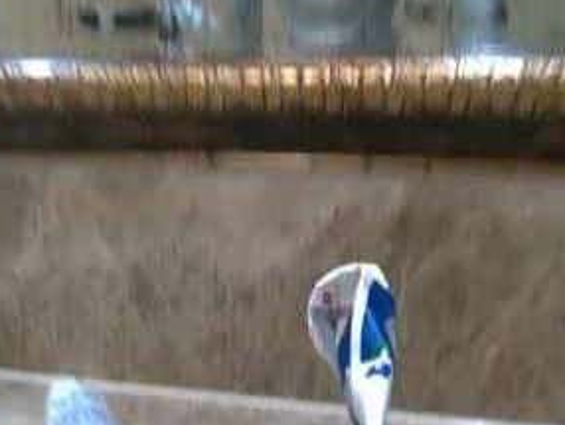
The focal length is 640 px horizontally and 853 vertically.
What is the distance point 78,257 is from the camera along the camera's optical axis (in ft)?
1.50

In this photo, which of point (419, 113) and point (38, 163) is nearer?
point (419, 113)

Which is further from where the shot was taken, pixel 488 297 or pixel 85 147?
pixel 85 147

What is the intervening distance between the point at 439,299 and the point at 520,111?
9.3 cm

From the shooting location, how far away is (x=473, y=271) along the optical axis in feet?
1.21

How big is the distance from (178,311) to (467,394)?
0.19 m

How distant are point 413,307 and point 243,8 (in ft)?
3.14

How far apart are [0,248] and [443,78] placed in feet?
1.06

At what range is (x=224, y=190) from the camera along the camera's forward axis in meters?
0.42

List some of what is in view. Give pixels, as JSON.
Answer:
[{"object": "tube", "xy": [358, 329]}]

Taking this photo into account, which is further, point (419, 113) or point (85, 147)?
point (85, 147)

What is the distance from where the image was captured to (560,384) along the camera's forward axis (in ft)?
1.16

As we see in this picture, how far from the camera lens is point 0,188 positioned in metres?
0.48

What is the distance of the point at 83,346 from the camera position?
462mm

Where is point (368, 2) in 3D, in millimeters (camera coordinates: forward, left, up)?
(1059, -142, 256)

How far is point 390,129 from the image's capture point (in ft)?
1.25

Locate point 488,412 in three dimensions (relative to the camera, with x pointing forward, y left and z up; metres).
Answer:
(0.367, -0.121, -0.088)

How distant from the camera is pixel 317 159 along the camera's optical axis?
398 millimetres
